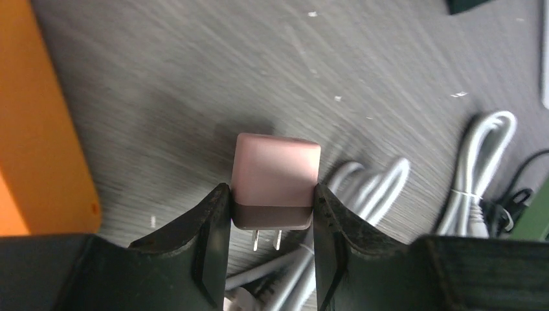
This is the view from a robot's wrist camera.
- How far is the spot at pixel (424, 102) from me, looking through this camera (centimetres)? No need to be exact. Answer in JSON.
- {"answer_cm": 24}
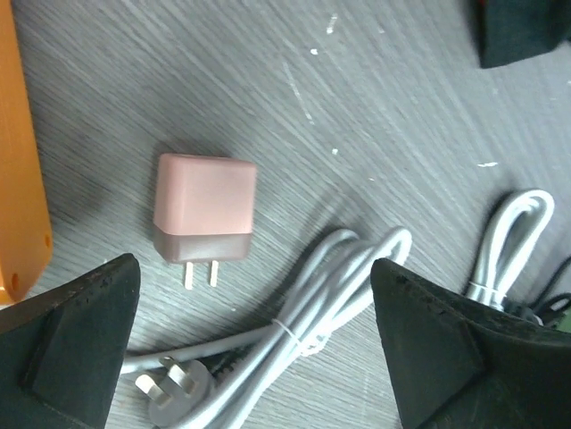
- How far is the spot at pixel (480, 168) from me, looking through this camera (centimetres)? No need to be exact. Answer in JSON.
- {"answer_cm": 31}
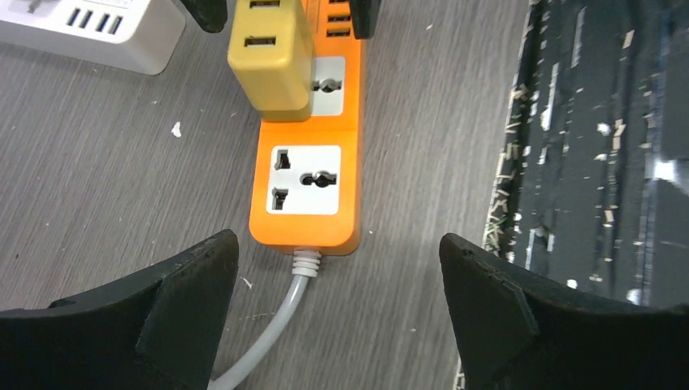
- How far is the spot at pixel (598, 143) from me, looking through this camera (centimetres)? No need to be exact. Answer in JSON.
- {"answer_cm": 18}
